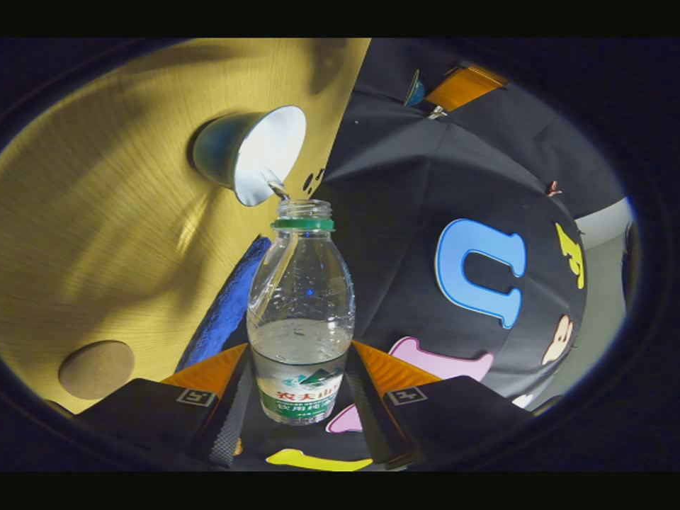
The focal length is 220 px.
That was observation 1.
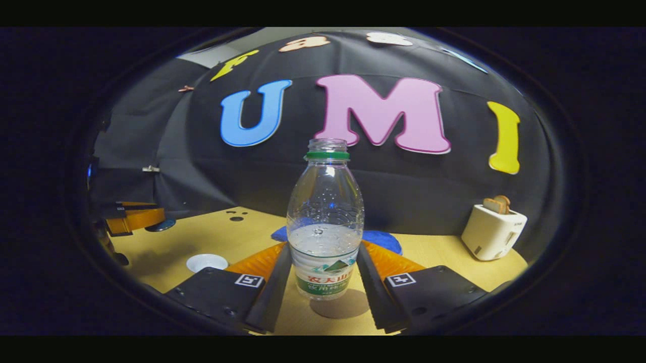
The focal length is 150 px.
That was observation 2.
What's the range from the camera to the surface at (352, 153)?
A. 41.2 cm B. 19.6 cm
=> A
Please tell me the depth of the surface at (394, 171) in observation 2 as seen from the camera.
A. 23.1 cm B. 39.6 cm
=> B
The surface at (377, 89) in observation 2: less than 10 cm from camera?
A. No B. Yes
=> A
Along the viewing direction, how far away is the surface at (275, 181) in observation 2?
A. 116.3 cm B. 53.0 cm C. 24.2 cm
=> B
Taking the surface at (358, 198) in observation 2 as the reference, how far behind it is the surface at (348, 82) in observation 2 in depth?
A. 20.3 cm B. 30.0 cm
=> A
